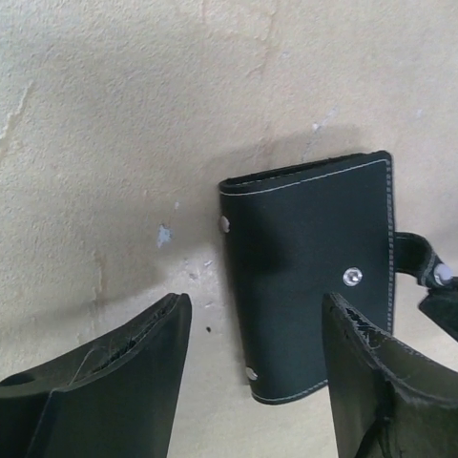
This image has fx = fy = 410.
How far laterally do the gripper fingers have to travel to be aligned with the black bifold stitched card holder near (307,212)?
A: right 2.0 cm
B: left 2.0 cm
A
What's the depth of the metal stud near (352,276) in this frame?
A: 107.0 cm
B: 33.0 cm
C: 18.3 cm
D: 59.4 cm
C
If we only count the gripper's forward direction, how far is the black bifold stitched card holder near (307,212) from the fingertips?
A: 3.6 cm
B: 6.0 cm
A
